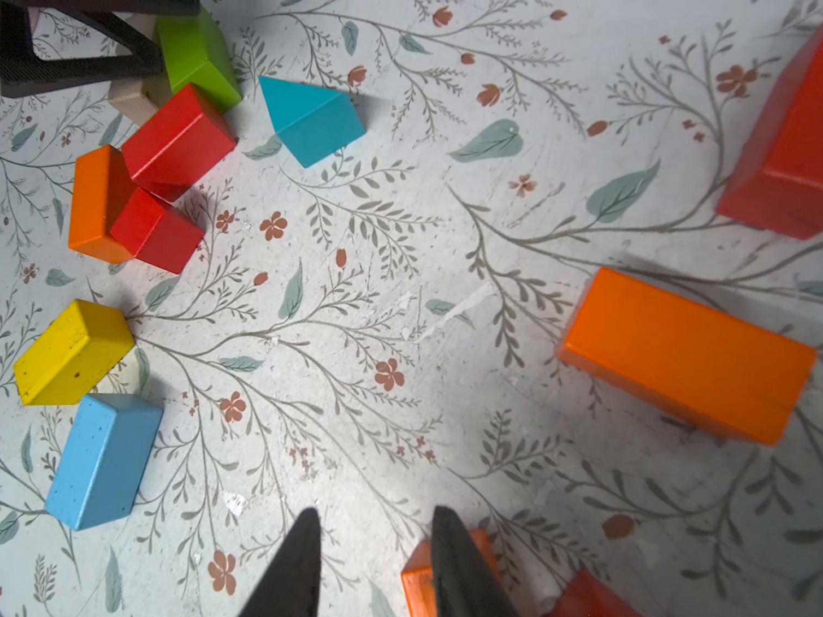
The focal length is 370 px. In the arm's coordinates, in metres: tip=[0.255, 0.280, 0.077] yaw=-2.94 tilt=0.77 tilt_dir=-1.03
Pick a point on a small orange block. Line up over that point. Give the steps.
Small orange block: at (413, 597)
Spot straight below the gripper: (431, 488)
Error right in the picture ≈ -0.001 m
Error up in the picture ≈ -0.027 m
Picture right, in the arm's axes = (cos(yaw), sin(yaw)) = (cos(-2.94), sin(-2.94)) = (-0.980, -0.200)
Picture up, in the arm's axes = (-sin(yaw), cos(yaw)) = (0.200, -0.980)
Move = error right × picture right + error up × picture up = -0.001 × (-0.980, -0.200) + (-0.027) × (0.200, -0.980) = (-0.004, 0.027) m
Goal = tip + move = (0.255, 0.280) + (-0.004, 0.027) = (0.251, 0.307) m
Distance to move = √((-0.004)² + 0.027²) = 0.027 m
Lined up to begin with (within 0.02 m)? 0.027 ≥ 0.02, so no
